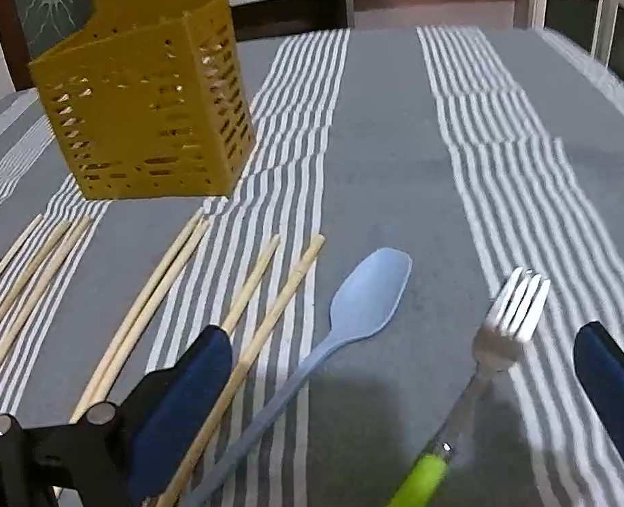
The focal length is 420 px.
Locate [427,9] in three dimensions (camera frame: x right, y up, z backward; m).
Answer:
(0.311, 0.710, -1.033)

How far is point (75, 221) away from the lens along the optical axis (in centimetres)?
31.3

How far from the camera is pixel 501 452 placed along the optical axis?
0.145 meters

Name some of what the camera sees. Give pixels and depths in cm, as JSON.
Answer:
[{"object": "green-handled fork", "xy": [446, 444], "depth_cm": 15.1}, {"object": "light blue spoon", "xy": [324, 356], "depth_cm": 19.4}]

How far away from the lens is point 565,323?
0.178 m

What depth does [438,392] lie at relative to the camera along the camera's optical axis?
0.171 meters

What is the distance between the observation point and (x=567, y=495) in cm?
12.3

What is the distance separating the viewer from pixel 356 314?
0.205m

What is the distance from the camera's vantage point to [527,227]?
0.226 m

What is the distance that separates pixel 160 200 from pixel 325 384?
20.1cm

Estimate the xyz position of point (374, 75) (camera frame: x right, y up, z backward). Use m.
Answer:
(0.061, 0.185, -0.407)

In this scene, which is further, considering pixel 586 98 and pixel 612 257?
pixel 586 98

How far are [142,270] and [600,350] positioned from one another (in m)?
0.253

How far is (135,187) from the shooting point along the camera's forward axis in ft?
1.021

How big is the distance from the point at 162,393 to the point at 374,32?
555 mm

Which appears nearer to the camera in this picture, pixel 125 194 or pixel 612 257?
pixel 612 257

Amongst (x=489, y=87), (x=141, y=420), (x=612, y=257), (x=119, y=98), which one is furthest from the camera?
(x=489, y=87)

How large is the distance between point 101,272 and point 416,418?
0.720 feet
